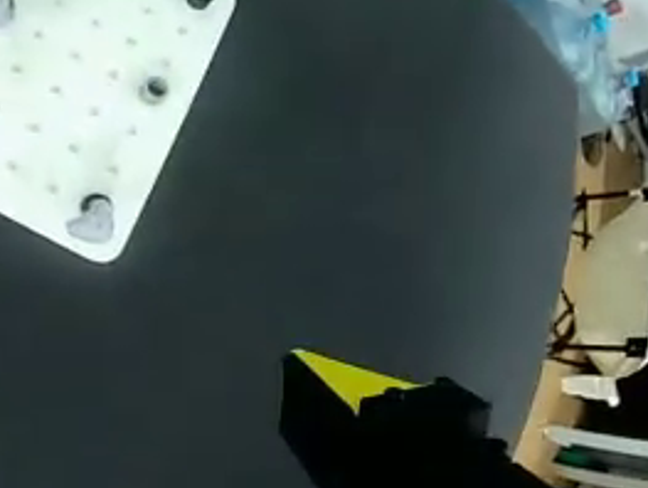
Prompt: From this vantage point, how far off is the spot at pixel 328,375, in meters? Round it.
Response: 0.10 meters.

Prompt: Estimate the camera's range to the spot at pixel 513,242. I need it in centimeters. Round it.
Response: 41 centimeters.

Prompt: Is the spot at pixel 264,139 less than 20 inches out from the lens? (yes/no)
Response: Yes.

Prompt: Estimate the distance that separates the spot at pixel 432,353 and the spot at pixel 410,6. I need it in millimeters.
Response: 235 millimeters.

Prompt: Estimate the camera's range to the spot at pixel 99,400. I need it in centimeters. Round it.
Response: 21 centimeters.

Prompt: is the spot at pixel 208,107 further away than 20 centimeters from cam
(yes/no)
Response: Yes.

